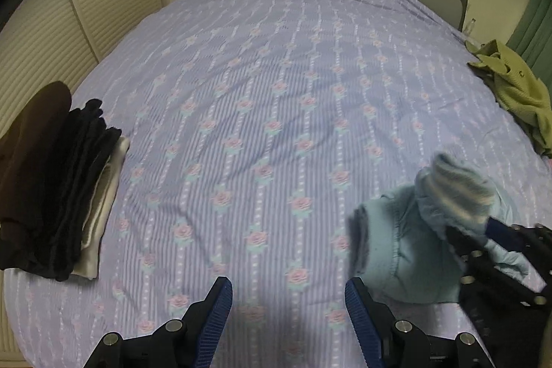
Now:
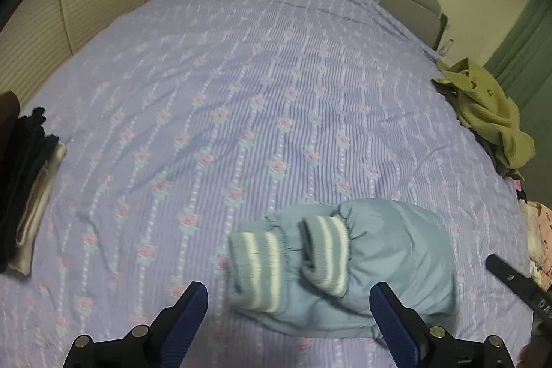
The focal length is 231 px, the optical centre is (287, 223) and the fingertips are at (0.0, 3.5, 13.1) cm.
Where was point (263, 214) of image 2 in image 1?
[371, 194]
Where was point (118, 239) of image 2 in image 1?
[220, 228]
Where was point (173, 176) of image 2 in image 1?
[275, 161]
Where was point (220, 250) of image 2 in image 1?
[338, 231]
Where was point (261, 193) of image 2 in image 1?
[366, 175]
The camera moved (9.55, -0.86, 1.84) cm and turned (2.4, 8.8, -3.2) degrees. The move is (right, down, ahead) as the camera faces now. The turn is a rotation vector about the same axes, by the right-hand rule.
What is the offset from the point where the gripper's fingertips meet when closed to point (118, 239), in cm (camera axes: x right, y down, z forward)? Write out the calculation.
Match in image 1: (220, 228)
Lens distortion: too large to triangulate
Depth ≈ 23.9 cm
Right of the camera ≈ -21.8 cm
Down from the camera ≈ 2.0 cm
From the fingertips = (right, down, depth) - fingertips = (-21.8, 2.0, 23.9) - (0.0, 3.5, 13.1) = (-21.8, -1.5, 10.8) cm
Between the fingers? no
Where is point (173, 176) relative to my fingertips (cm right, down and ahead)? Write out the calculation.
Match in image 1: (275, 161)
Lens distortion: too large to triangulate
Depth ≈ 28.0 cm
Right of the camera ≈ -15.5 cm
Down from the camera ≈ -6.4 cm
From the fingertips = (right, down, depth) - fingertips = (-15.5, -6.4, 28.0) - (0.0, 3.5, 13.1) = (-15.5, -9.9, 14.9) cm
Between the fingers? no
